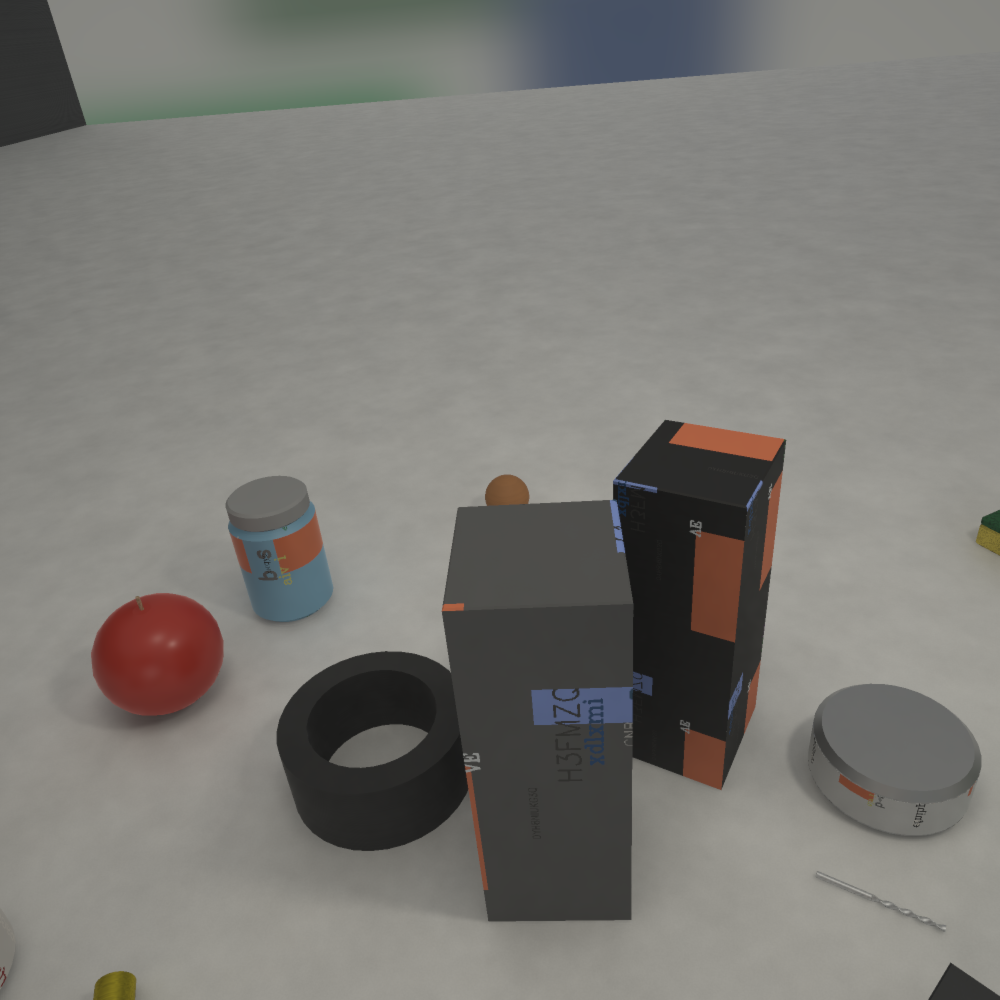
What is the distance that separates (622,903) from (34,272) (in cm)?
177.5

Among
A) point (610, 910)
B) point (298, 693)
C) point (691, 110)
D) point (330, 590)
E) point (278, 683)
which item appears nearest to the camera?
point (610, 910)

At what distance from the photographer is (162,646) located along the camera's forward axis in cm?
51.8

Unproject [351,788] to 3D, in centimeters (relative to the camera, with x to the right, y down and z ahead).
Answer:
(-7.9, 15.3, 43.1)

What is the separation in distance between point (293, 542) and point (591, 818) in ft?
1.047

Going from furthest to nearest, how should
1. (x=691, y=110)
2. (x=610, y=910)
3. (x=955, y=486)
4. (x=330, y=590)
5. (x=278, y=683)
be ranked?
(x=691, y=110)
(x=955, y=486)
(x=330, y=590)
(x=278, y=683)
(x=610, y=910)

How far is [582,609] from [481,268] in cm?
122.4

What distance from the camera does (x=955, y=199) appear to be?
158.7 cm

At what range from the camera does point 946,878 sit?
0.413 metres

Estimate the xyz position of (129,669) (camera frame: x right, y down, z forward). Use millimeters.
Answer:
(-234, 107, 512)

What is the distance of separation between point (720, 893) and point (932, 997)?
4.30 inches

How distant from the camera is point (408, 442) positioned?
2.887 feet

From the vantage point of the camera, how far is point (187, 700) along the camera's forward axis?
537 mm

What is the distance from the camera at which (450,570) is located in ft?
1.075

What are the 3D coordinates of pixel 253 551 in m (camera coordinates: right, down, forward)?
(-0.180, 0.038, 0.592)

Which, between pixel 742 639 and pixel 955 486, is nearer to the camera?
pixel 742 639

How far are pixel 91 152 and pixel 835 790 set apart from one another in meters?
3.912

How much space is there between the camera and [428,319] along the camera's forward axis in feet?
4.020

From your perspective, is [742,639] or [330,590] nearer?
[742,639]

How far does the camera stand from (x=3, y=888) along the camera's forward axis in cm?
45.1

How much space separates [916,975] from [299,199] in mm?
2161

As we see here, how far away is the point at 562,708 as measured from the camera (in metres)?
0.331

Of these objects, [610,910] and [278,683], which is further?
[278,683]
